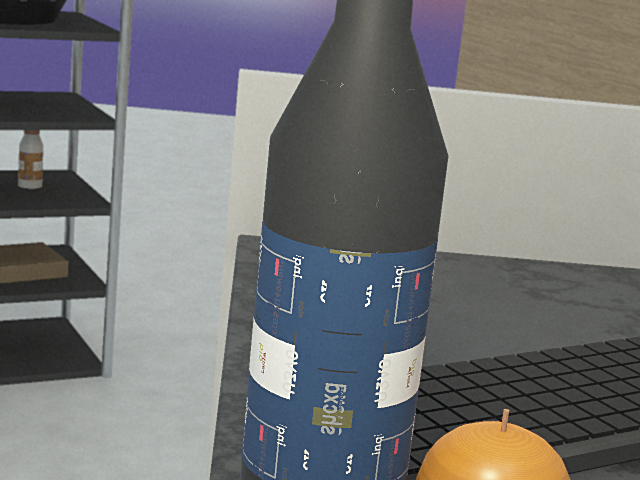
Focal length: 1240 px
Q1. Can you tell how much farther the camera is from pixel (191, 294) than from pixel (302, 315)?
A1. about 234.9cm

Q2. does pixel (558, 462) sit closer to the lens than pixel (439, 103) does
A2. yes

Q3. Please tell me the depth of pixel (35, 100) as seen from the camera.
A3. about 234.8cm

